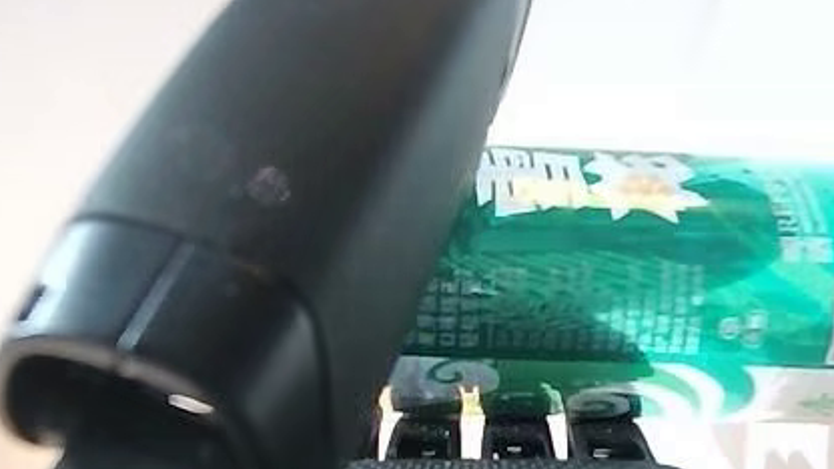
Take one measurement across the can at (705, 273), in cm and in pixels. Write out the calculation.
Physical size ≈ 5.0 cm
Opposite edges: (700, 413), (710, 158)
Apparent size = √((710 − 700)² + (413 − 158)²) = 255 px
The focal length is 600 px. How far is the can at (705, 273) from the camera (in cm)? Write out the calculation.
Depth = focal length × physical size / apparent size = 600 × 5.0 / 255 = 11.8 cm
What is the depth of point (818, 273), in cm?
11.3
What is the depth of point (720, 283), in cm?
11.1
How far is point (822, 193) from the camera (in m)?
0.118
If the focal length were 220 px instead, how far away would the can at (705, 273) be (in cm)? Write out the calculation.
Depth = focal length × physical size / apparent size = 220 × 5.0 / 255 = 4.3 cm
